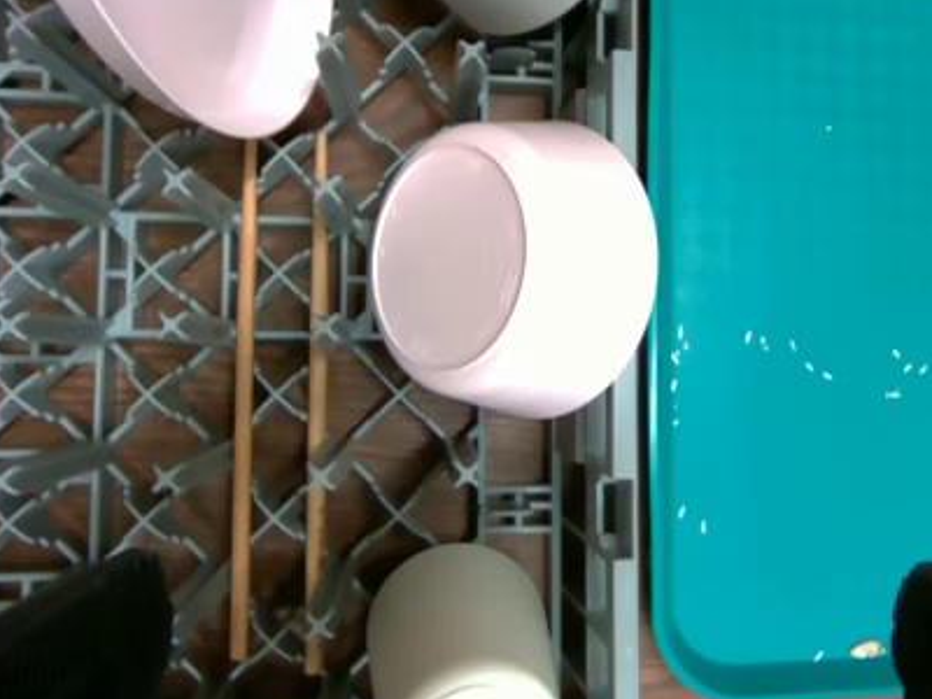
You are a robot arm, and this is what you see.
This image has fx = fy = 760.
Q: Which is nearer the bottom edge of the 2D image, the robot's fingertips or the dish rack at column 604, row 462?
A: the robot's fingertips
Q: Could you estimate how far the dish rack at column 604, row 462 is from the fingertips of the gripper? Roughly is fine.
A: 8in
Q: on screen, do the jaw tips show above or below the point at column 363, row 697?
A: above
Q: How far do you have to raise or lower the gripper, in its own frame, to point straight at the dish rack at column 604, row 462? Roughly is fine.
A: 4in down
